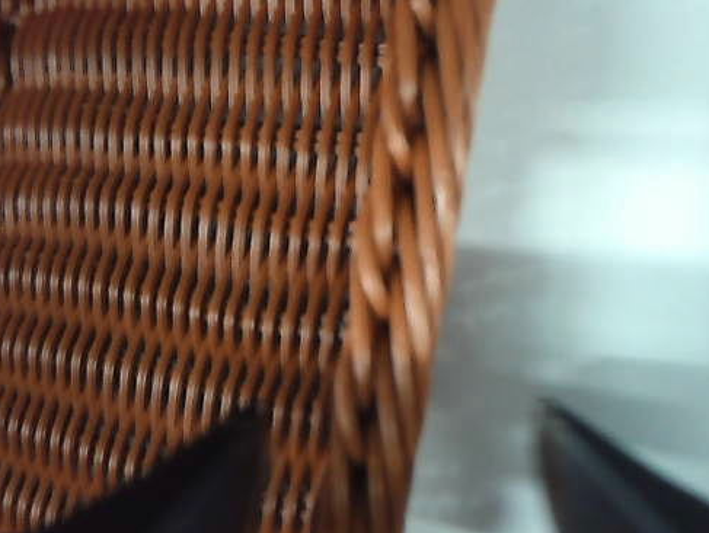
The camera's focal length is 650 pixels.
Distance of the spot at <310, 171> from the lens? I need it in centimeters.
Approx. 17.8 cm
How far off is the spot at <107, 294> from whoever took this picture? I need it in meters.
Approx. 0.194 m
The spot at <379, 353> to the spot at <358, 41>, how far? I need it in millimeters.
Approx. 94 mm
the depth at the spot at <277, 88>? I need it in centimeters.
Approx. 18.3 cm
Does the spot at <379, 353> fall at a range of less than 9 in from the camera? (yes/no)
Yes
